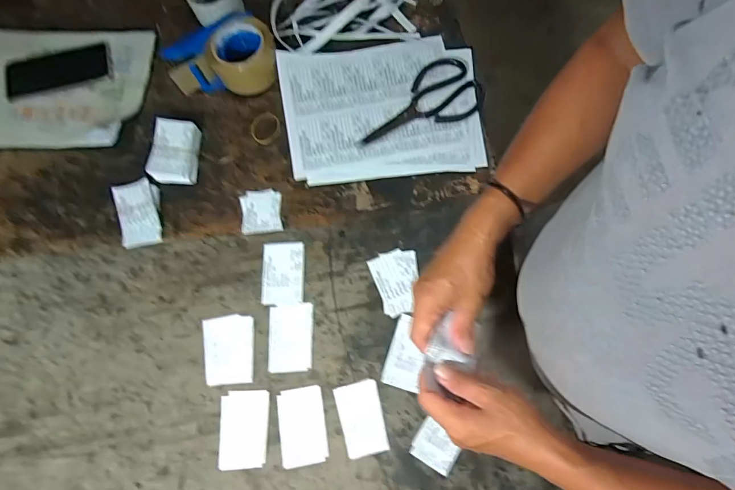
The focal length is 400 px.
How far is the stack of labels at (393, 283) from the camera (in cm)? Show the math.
Edge pixels: (393, 250), (393, 318)
Physical size: about 9.9 cm
Size in the image = 318 - 250 = 68 px
Distance = focal length * physical size / size in the image = 400 * 9.9 / 68 = 58.2 cm
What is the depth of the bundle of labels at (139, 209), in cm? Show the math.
Edge pixels: (133, 182), (146, 246)
Physical size: about 9.9 cm
Size in the image = sqrt((146 - 133)^2 + (246 - 182)^2) = 65 px
Distance = focal length * physical size / size in the image = 400 * 9.9 / 65 = 60.9 cm
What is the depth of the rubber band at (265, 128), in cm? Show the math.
Edge pixels: (265, 112), (265, 145)
Physical size: about 5.3 cm
Size in the image = 145 - 112 = 33 px
Distance = focal length * physical size / size in the image = 400 * 5.3 / 33 = 64.2 cm
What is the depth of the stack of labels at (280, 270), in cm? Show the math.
Edge pixels: (284, 242), (282, 305)
Physical size: about 9.2 cm
Size in the image = sqrt((284 - 282)^2 + (305 - 242)^2) = 63 px
Distance = focal length * physical size / size in the image = 400 * 9.2 / 63 = 58.4 cm
